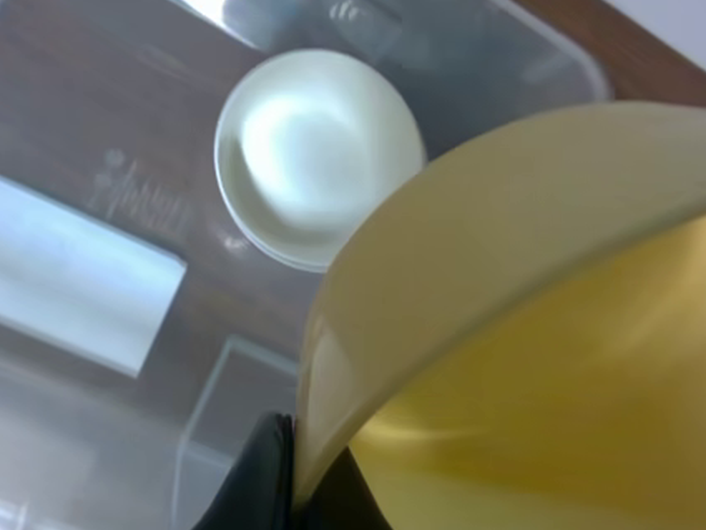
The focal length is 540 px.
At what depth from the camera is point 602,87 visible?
260 mm

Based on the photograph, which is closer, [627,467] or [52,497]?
[627,467]

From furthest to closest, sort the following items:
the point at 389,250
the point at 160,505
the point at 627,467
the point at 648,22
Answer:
the point at 648,22 > the point at 160,505 > the point at 627,467 > the point at 389,250

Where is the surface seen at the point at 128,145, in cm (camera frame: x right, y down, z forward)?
(-13.3, -7.1, 30.5)

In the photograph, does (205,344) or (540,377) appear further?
(205,344)

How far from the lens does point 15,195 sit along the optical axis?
0.282 meters

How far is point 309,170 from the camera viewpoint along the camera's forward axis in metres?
0.311

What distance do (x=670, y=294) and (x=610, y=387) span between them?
0.029 metres

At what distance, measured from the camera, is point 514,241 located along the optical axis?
7.4cm

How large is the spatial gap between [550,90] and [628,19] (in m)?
0.248

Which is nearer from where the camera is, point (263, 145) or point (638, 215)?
point (638, 215)

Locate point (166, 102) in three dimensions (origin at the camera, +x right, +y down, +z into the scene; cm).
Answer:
(-11.3, -9.9, 31.4)

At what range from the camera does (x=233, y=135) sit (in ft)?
0.987

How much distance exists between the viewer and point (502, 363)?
0.149 metres

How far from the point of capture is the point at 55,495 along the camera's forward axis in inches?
11.31

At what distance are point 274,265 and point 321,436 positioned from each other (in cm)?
26.5

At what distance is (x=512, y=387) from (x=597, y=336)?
0.026 meters

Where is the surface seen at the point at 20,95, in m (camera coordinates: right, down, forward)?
(-0.189, -0.097, 0.284)

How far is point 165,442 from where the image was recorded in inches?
12.20

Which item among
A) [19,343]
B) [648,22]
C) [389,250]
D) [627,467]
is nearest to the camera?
[389,250]

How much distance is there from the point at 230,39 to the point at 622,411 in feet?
0.963

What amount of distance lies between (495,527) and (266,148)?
228 mm

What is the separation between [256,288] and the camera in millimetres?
332
